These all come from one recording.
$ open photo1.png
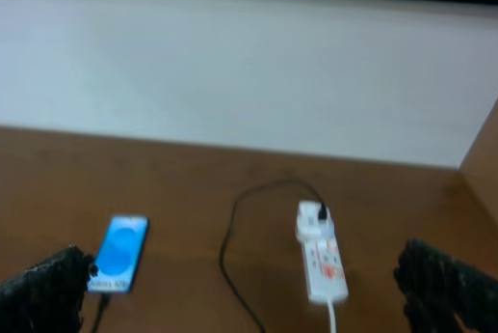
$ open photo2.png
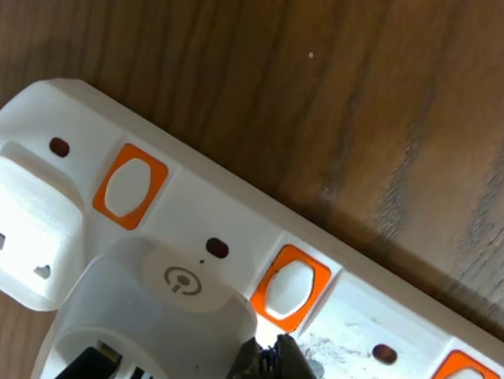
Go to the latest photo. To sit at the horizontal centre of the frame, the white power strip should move right.
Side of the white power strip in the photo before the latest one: right.
